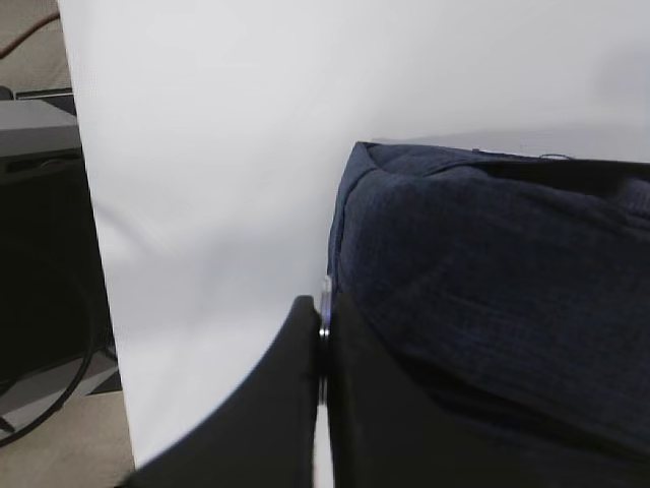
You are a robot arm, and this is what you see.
- Not the pixel distance, the real one: how far is the spot at 308,436 from the spot at 597,116?
A: 117 mm B: 72 mm C: 312 mm D: 191 mm
- C: 312 mm
- Camera-to-spot at 592,31 range?
A: 306 mm B: 638 mm C: 147 mm
- A: 306 mm
- The spot at 210,372 is how far from the camera?
A: 211 mm B: 146 mm C: 305 mm
- C: 305 mm
